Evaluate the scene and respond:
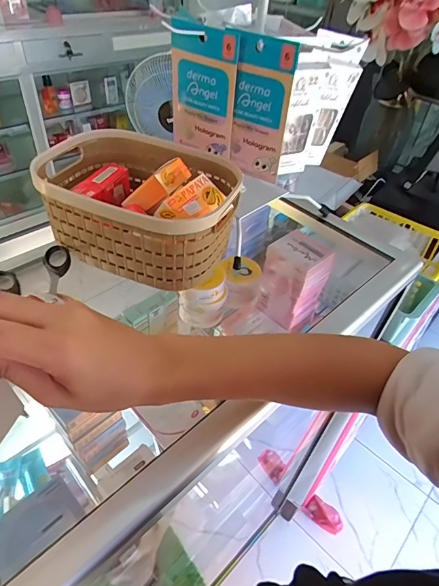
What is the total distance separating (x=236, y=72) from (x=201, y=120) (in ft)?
0.23

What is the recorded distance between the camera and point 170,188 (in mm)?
426

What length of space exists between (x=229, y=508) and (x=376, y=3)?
1450 mm

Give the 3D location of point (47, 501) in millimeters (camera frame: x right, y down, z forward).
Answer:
(-168, 203, 381)

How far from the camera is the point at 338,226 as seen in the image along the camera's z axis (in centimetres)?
55.9

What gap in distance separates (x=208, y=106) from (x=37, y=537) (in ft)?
1.52

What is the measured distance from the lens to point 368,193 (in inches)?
44.14

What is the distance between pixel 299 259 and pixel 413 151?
1287mm

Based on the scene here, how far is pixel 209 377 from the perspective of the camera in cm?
28.0

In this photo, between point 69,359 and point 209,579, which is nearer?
point 69,359

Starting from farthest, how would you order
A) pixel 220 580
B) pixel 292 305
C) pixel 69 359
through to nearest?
1. pixel 220 580
2. pixel 292 305
3. pixel 69 359

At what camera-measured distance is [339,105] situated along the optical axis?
1.517 ft

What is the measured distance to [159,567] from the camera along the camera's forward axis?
3.499ft

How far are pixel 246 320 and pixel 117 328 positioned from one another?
1.372 ft

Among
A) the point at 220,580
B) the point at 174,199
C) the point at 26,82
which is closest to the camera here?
the point at 174,199

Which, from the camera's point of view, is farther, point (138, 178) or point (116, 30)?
point (116, 30)

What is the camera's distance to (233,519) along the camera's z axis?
1.22 metres

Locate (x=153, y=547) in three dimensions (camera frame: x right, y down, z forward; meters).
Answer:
(-0.183, 0.704, 1.083)

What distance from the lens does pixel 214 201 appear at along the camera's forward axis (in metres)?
0.42

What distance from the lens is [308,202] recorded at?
56.6 cm

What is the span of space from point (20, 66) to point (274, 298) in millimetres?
1458

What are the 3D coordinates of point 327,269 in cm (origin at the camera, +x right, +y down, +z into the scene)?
(16.7, -3.6, 60.8)

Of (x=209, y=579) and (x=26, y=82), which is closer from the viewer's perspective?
(x=209, y=579)
